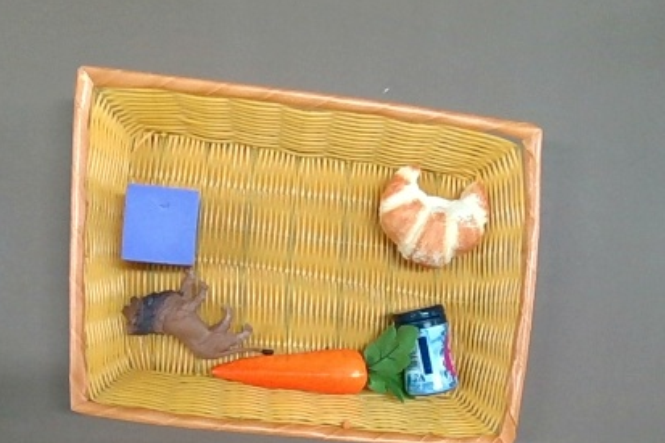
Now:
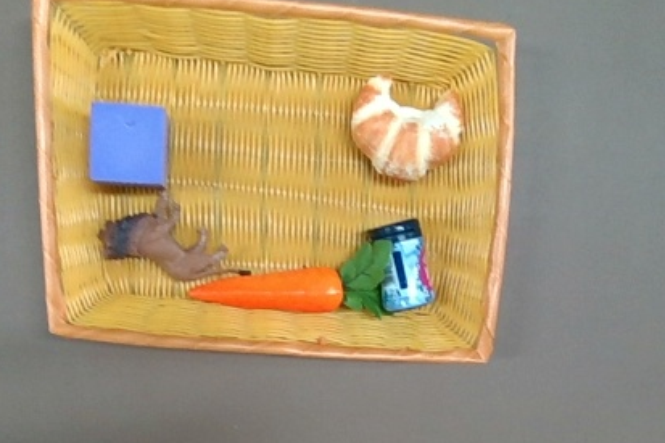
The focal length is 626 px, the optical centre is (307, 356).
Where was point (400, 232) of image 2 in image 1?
[425, 318]
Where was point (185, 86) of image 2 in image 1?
[217, 168]
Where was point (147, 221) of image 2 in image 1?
[173, 299]
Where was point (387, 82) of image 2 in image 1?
[415, 173]
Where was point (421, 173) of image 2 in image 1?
[446, 260]
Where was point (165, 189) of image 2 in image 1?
[192, 267]
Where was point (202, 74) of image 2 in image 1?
[233, 158]
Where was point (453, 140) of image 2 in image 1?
[479, 230]
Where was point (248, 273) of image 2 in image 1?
[271, 352]
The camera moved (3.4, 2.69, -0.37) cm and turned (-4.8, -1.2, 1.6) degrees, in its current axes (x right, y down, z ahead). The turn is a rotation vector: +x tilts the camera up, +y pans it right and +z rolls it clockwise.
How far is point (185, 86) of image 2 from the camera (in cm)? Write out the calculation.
Same point in image 1: (217, 168)
Lens distortion: small
With the camera's turn undone = (217, 168) rotated by (4.8, 1.2, -1.6) degrees = (222, 112)
Shift in x = 222 - 185 = 37 px
Pixels from centre = 222 - 307 = -85 px
Depth = (focal length * move right - pixels from centre * move ahead) / shift = (626 * 3.4 - (-85) * (-0.37)) / 37 = (2128.4 - 31.45) / 37 = 2096.95 / 37 = 56.7 cm
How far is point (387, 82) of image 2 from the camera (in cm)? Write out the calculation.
Same point in image 1: (415, 173)
Lens distortion: small
With the camera's turn undone = (415, 173) rotated by (4.8, 1.2, -1.6) degrees = (426, 110)
Shift in x = 426 - 387 = 39 px
Pixels from centre = 426 - 307 = 119 px
Depth = (focal length * move right - pixels from centre * move ahead) / shift = (626 * 3.4 - 119 * (-0.37)) / 39 = (2128.4 - (-44.03)) / 39 = 2172.43 / 39 = 55.7 cm
